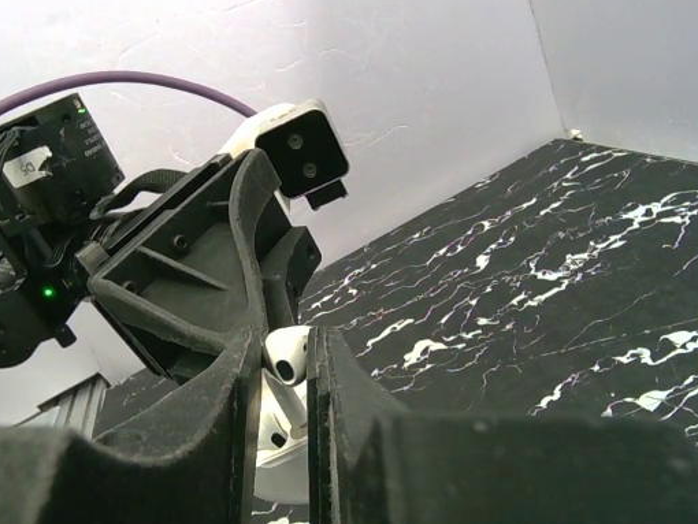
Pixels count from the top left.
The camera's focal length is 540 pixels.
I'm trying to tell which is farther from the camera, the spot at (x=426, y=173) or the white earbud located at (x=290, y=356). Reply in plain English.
Between the spot at (x=426, y=173) and the white earbud located at (x=290, y=356), the greater distance from the camera belongs to the spot at (x=426, y=173).
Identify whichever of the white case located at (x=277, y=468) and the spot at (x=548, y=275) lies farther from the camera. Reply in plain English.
In terms of distance to the camera, between the white case located at (x=277, y=468) and the spot at (x=548, y=275) the larger belongs to the spot at (x=548, y=275).
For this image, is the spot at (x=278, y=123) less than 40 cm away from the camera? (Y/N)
Y
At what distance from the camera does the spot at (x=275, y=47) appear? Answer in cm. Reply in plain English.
The depth of the spot at (x=275, y=47) is 64.6 cm.
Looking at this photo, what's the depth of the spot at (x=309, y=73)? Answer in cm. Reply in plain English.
The camera is separated from the spot at (x=309, y=73) by 66.7 cm.
